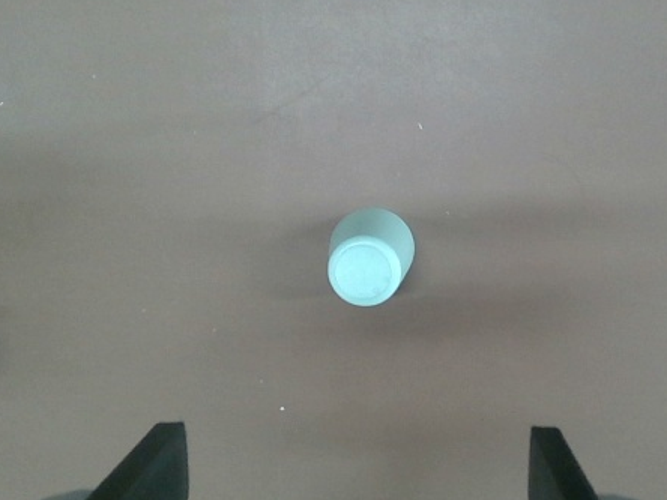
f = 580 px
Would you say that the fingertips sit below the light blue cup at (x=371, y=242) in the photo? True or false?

True.

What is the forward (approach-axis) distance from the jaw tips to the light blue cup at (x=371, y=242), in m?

0.282

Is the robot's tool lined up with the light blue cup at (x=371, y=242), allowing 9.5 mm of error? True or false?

False.

